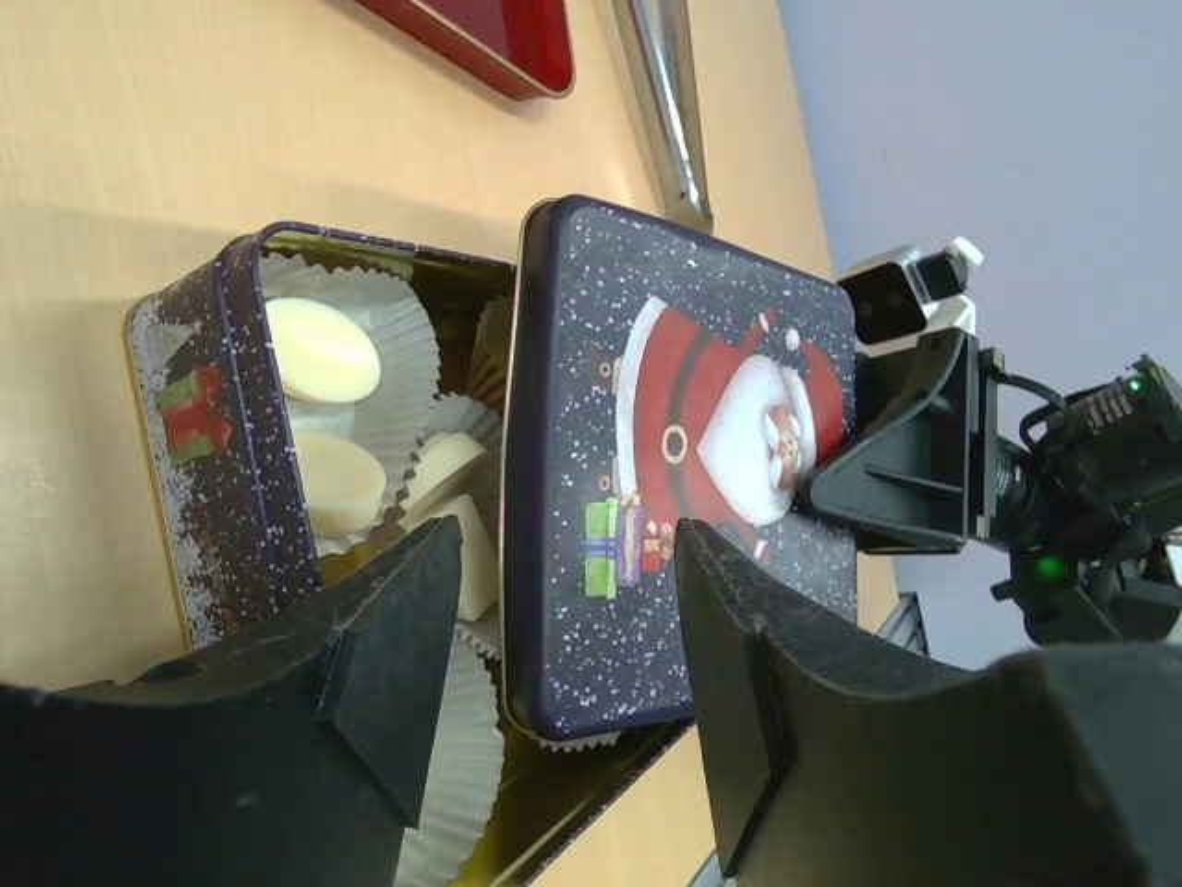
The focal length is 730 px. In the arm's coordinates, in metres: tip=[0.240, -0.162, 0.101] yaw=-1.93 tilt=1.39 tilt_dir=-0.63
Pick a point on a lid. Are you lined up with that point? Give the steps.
Lid: pixel (684, 364)
Going straight down, the gripper lands at: (301, 583)
Error right in the picture ≈ 0.079 m
Error up in the picture ≈ 0.076 m
Picture right, in the arm's axes = (cos(yaw), sin(yaw)) = (cos(-1.93), sin(-1.93)) = (-0.352, -0.936)
Picture up, in the arm's axes = (-sin(yaw), cos(yaw)) = (0.936, -0.352)
Move = error right * picture right + error up * picture up = 0.079 * (-0.352, -0.936) + 0.076 * (0.936, -0.352) = (0.043, -0.101) m
Target = tip + move = (0.240, -0.162) + (0.043, -0.101) = (0.283, -0.263) m
Distance to move = sqrt(0.043^2 + (-0.101)^2) = 0.110 m
Lined up (within 0.02 m)? 0.110 >= 0.02, so no
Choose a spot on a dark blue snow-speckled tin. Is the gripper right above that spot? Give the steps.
Dark blue snow-speckled tin: pixel (198, 340)
Going straight down, the gripper lands at: (301, 583)
Error right in the picture ≈ -0.054 m
Error up in the picture ≈ 0.039 m
Picture right, in the arm's axes = (cos(yaw), sin(yaw)) = (cos(-1.93), sin(-1.93)) = (-0.352, -0.936)
Picture up, in the arm's axes = (-sin(yaw), cos(yaw)) = (0.936, -0.352)
Move = error right * picture right + error up * picture up = -0.054 * (-0.352, -0.936) + 0.039 * (0.936, -0.352) = (0.056, 0.037) m
Target = tip + move = (0.240, -0.162) + (0.056, 0.037) = (0.296, -0.125) m
Distance to move = sqrt(0.056^2 + 0.037^2) = 0.067 m
Lined up (within 0.02 m)? 0.067 >= 0.02, so no
